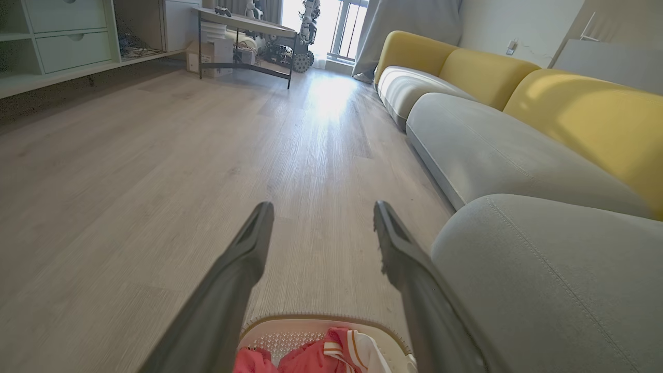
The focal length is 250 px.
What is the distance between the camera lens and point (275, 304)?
1.927 feet

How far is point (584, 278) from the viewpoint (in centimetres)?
36.2

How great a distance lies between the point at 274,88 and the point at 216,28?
1.984 feet

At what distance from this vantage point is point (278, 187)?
98.7cm

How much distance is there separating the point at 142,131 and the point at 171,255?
0.763 metres

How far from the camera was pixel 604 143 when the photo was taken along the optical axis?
1.009 metres

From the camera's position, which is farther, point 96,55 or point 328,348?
point 96,55

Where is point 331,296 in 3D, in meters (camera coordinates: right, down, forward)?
(0.007, 0.297, 0.637)

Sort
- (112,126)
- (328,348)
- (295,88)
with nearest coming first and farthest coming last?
(328,348)
(112,126)
(295,88)

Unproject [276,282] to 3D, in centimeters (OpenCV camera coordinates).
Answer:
(-13.3, 26.2, 63.8)

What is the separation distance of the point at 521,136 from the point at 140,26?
2.289 metres

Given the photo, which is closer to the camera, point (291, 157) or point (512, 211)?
point (512, 211)

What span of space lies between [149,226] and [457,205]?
42.24 inches

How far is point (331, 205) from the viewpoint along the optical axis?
0.958 m

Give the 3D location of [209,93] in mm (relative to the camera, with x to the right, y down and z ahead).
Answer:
(-816, -580, 1716)

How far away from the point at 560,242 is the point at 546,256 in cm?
4.6

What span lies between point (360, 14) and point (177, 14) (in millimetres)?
2439

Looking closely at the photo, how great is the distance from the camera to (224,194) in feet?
2.890

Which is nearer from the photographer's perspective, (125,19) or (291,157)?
(291,157)

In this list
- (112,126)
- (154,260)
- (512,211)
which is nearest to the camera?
(512,211)

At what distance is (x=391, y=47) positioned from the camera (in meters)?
2.642

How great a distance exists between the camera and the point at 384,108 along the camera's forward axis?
94.50 inches

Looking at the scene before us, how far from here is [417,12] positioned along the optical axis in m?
2.936
